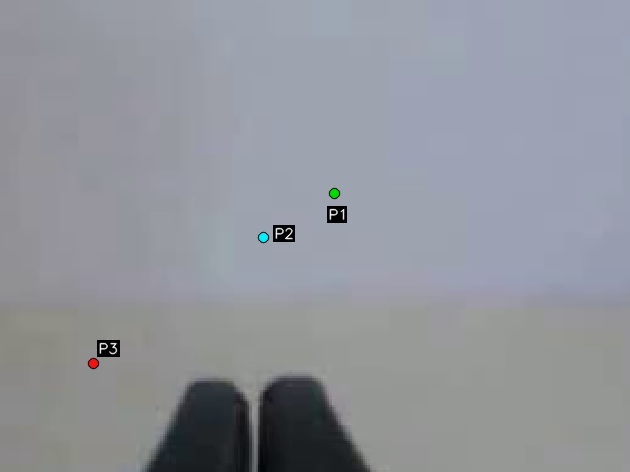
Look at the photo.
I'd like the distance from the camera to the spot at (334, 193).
694 mm
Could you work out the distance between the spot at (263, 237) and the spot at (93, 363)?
128 mm
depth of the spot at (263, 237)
700 mm
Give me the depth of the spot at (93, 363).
633 mm
